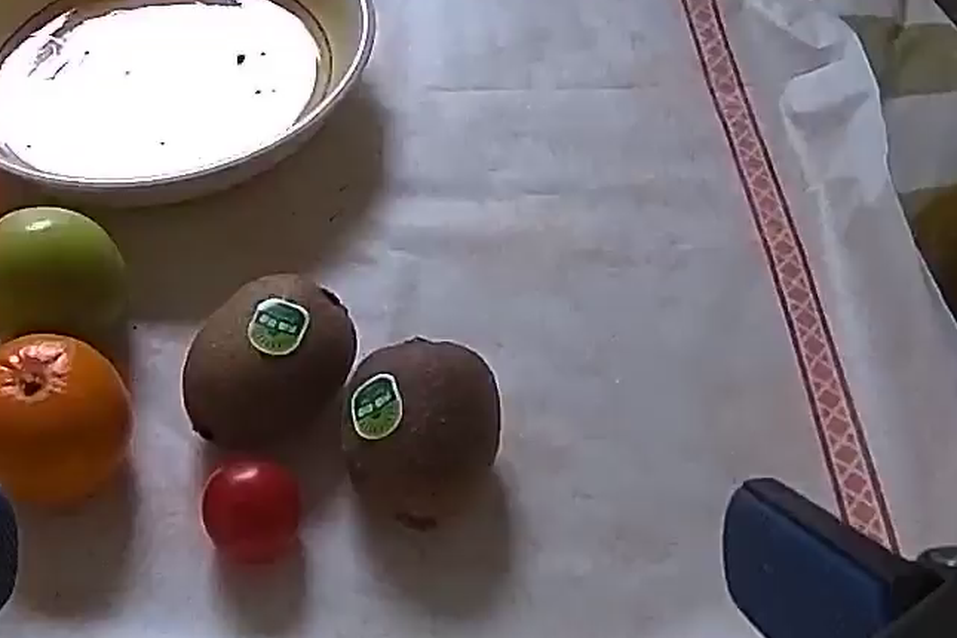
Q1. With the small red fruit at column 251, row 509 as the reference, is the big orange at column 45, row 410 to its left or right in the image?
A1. left

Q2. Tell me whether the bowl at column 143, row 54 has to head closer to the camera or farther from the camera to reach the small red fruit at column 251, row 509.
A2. closer

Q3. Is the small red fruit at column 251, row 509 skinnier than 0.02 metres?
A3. No

